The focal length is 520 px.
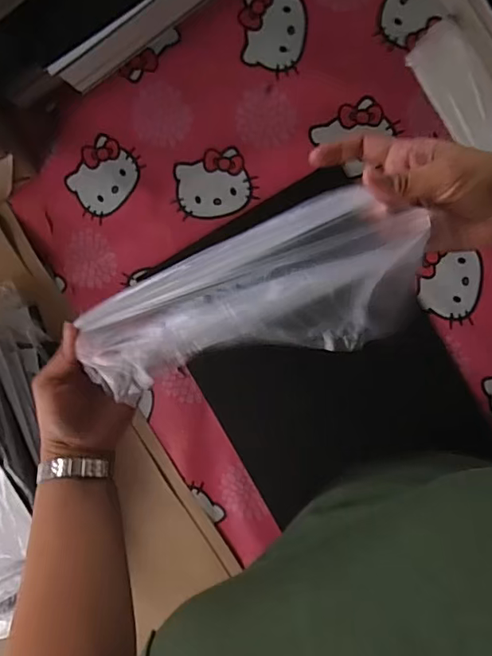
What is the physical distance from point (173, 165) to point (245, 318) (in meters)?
0.276

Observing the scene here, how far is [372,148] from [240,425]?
459 millimetres

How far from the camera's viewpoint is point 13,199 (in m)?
0.589

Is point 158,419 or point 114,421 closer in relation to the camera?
point 114,421

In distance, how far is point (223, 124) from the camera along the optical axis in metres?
0.553

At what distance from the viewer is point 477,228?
0.368m

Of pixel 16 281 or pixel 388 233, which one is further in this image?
pixel 16 281

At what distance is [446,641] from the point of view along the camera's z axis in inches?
7.19

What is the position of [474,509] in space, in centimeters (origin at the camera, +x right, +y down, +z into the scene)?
(9.9, 7.9, 22.6)

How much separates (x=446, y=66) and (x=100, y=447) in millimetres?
459

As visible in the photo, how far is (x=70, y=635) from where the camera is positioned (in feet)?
1.236

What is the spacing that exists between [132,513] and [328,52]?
541 millimetres

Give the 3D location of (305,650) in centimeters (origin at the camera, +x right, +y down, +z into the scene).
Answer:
(2.4, 12.8, 20.6)

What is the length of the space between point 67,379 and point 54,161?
288 millimetres

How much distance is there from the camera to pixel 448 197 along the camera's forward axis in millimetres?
346

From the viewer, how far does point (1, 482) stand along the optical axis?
0.536 m

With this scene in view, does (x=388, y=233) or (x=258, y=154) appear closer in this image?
(x=388, y=233)

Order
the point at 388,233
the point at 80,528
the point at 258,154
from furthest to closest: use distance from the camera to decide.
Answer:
the point at 258,154
the point at 80,528
the point at 388,233

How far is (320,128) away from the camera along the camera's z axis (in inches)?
20.98

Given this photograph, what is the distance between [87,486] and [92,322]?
136 millimetres

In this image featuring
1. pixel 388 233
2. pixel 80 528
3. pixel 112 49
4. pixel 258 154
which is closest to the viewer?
pixel 388 233

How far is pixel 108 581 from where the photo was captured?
0.406m

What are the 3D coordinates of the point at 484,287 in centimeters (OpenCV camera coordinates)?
(24.1, -4.1, 52.6)
